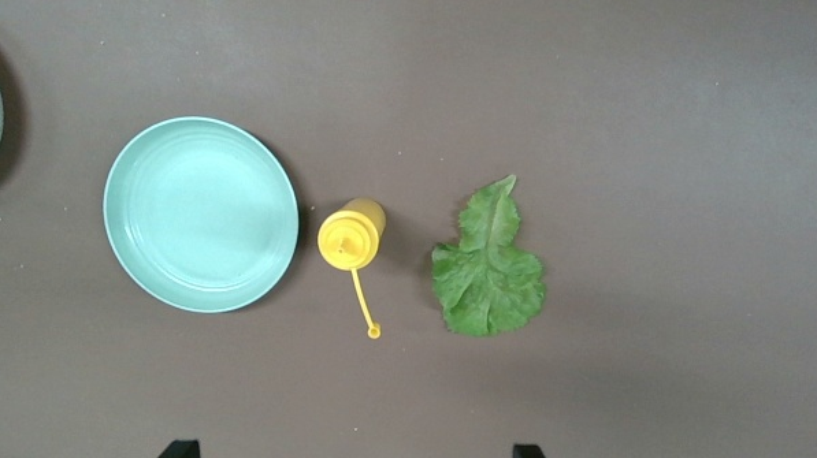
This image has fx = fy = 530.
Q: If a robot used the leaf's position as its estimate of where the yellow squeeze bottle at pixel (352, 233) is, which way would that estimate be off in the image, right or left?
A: right
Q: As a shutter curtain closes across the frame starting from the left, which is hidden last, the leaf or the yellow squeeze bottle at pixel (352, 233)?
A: the leaf
